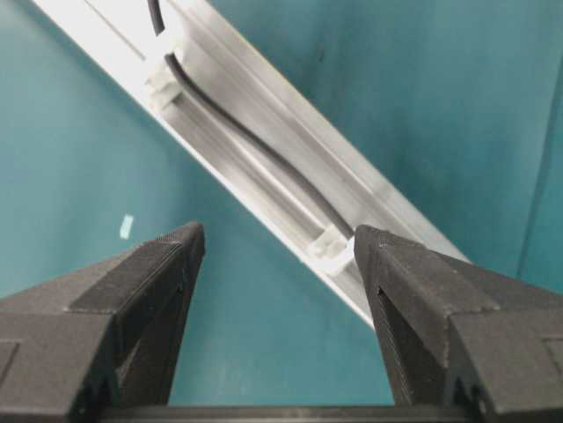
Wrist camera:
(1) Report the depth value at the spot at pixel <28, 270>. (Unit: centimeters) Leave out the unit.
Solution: 30.6
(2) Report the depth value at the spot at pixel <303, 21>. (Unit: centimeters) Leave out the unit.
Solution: 31.6
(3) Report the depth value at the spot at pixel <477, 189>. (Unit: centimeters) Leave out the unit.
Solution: 32.5
